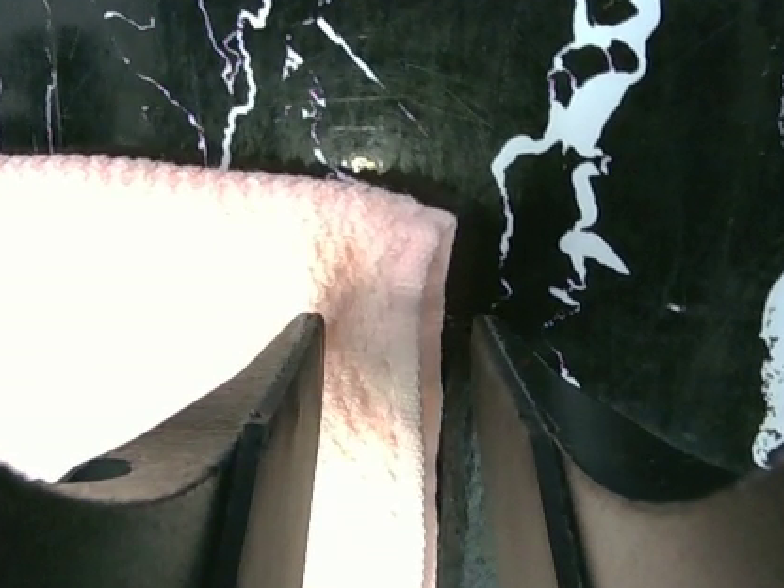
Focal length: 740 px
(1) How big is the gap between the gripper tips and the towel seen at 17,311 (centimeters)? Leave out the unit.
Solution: 9.3
